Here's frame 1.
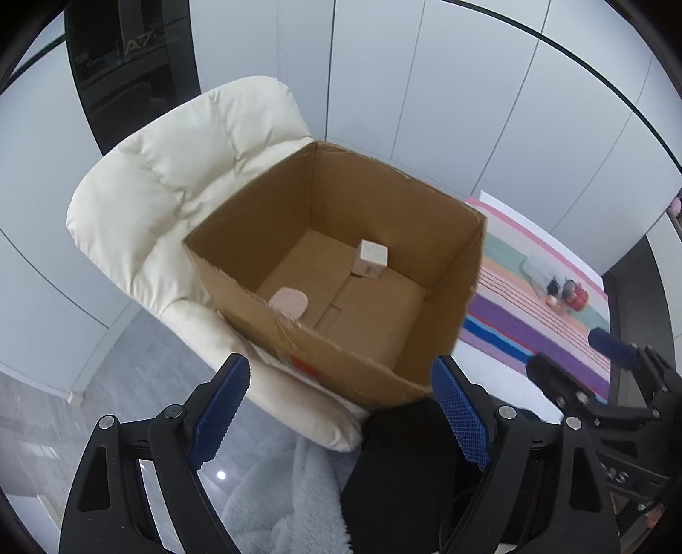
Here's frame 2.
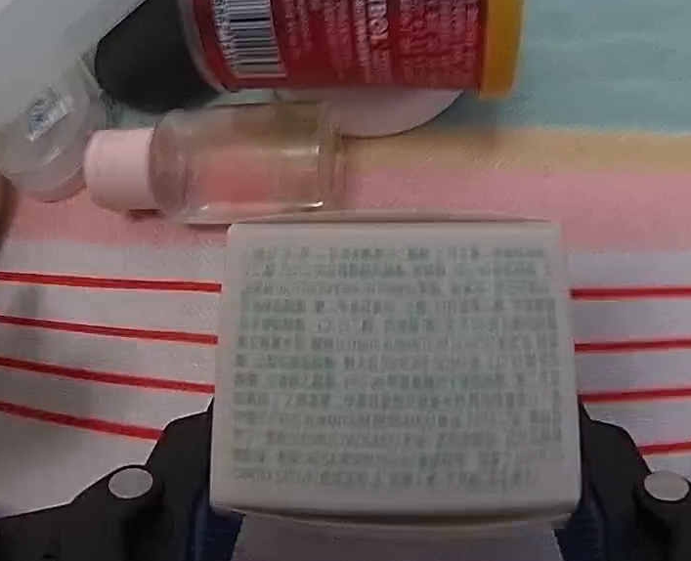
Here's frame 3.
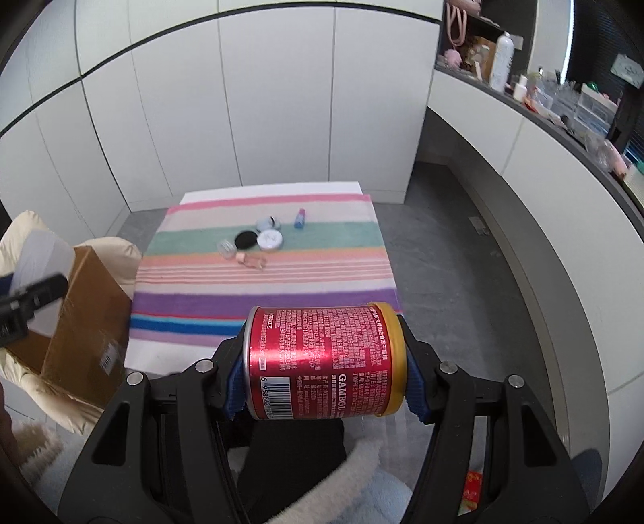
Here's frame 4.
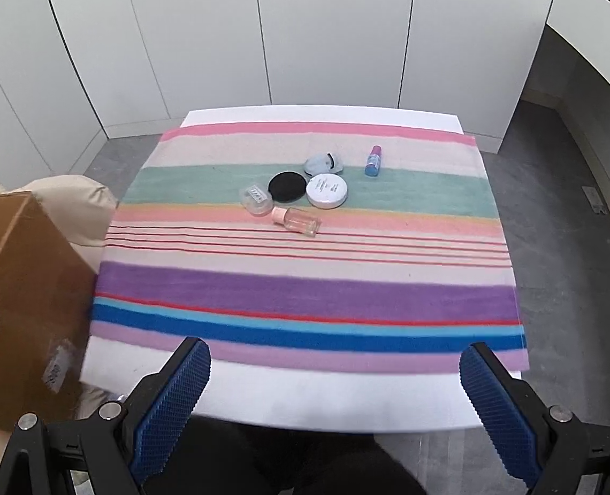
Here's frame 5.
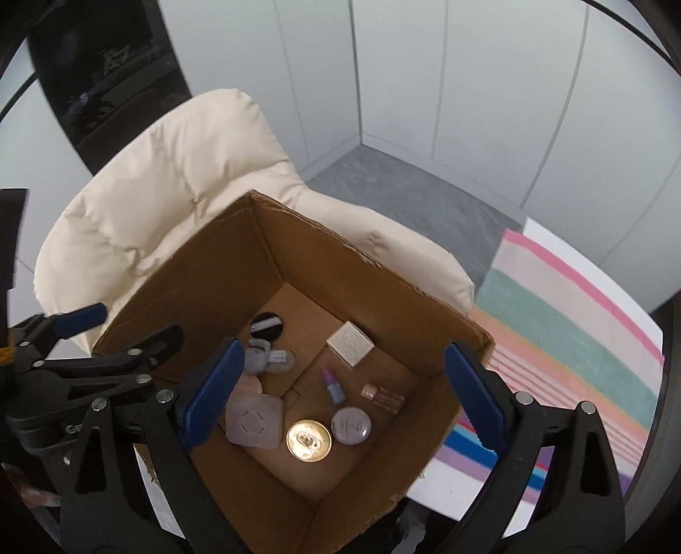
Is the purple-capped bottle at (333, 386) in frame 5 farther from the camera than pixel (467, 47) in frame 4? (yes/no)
no
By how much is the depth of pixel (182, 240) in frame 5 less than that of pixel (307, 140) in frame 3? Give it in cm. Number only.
68.7
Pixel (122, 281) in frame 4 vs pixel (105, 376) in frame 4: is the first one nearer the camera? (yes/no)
no
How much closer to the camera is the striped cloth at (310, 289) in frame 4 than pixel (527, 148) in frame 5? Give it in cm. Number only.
32.5
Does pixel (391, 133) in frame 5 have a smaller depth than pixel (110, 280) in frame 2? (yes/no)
no
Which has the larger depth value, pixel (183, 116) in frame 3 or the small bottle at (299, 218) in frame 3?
pixel (183, 116) in frame 3
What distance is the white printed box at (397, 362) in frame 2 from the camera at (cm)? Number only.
8.1
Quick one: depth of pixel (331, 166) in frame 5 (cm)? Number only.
125.5
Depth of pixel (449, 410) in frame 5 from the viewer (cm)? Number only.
17.3
